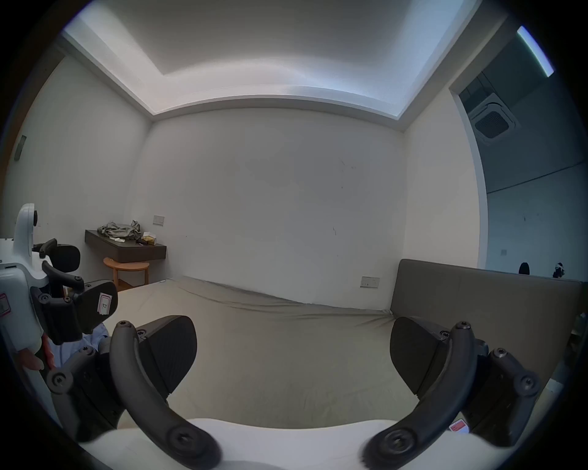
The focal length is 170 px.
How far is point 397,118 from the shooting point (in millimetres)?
1307

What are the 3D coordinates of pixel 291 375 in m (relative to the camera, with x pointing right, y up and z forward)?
(-0.010, -0.543, 0.527)

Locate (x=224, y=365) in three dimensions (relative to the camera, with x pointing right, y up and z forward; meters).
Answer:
(-0.267, -0.501, 0.513)

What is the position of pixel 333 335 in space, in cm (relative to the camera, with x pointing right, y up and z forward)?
(23.6, -59.1, 90.2)

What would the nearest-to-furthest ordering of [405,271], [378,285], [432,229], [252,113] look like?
[432,229], [405,271], [378,285], [252,113]

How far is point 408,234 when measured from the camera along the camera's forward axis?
52.84 inches

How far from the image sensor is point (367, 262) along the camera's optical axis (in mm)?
1410

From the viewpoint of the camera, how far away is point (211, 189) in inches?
58.71

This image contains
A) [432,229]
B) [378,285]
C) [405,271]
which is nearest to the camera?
[432,229]

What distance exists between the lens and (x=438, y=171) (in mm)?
959

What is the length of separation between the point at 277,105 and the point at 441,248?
194.3cm

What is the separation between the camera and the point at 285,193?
1.463m

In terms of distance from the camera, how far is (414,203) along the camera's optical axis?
1.284 metres

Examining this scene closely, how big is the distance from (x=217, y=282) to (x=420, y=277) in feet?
5.486

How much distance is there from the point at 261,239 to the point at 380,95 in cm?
201.2

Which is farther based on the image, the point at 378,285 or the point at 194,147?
the point at 194,147

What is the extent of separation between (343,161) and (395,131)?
2.602 ft

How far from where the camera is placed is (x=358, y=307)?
54.77 inches

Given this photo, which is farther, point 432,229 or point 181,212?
point 181,212

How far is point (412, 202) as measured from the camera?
4.335ft

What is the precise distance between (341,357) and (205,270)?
4.400 ft

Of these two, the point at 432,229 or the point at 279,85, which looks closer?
the point at 432,229

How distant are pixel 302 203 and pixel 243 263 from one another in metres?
0.726
